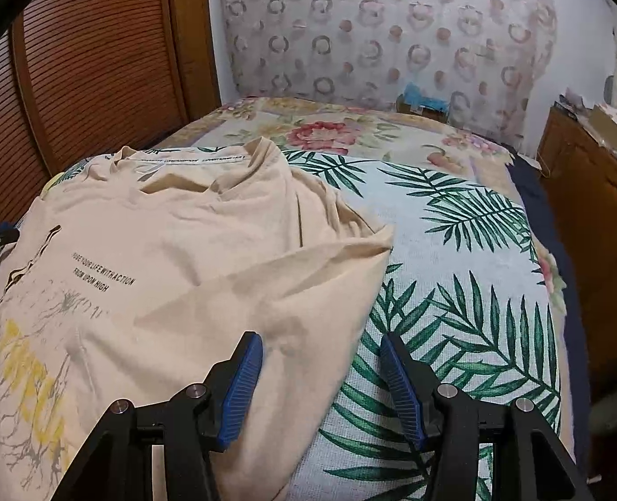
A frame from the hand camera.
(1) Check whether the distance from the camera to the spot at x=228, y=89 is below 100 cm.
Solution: No.
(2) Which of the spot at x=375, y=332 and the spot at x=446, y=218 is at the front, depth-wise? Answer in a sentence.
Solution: The spot at x=375, y=332 is closer.
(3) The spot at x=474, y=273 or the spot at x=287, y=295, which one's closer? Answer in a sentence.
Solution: The spot at x=287, y=295 is in front.
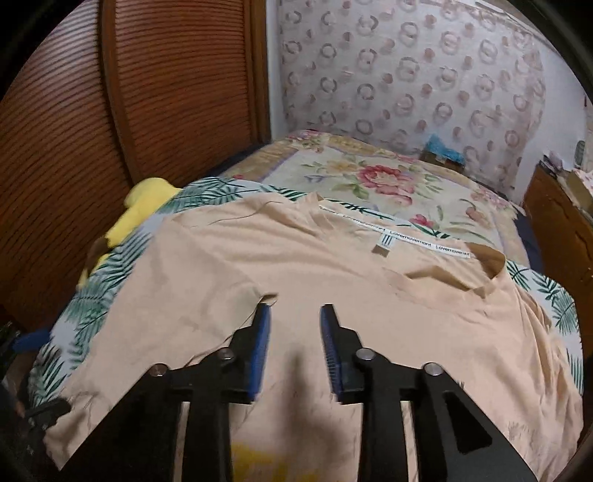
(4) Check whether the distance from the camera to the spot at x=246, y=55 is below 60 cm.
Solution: No.
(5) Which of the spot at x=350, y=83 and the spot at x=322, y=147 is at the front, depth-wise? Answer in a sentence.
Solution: The spot at x=322, y=147 is closer.
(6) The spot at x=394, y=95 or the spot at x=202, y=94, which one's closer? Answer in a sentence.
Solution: The spot at x=202, y=94 is in front.
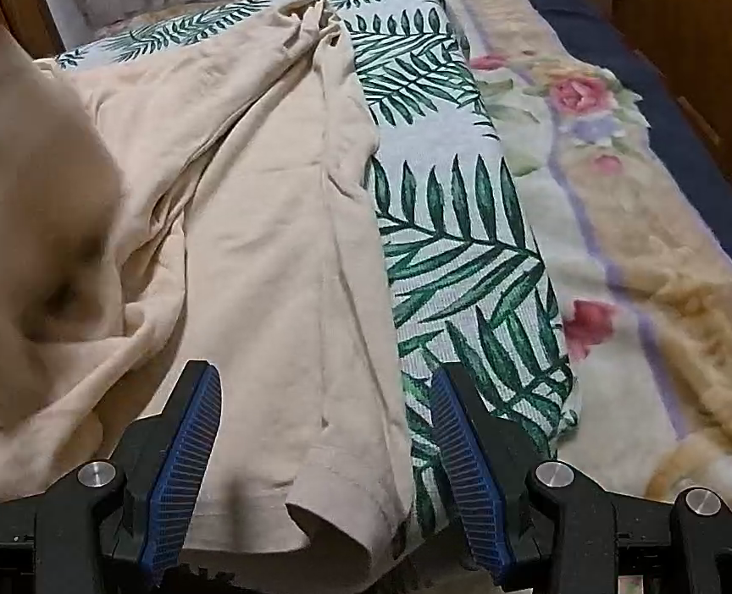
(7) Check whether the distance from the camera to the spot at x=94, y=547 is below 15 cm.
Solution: Yes.
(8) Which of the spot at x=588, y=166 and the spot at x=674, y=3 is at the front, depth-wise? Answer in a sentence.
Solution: The spot at x=588, y=166 is closer.
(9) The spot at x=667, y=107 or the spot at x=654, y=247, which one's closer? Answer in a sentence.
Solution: The spot at x=654, y=247 is in front.
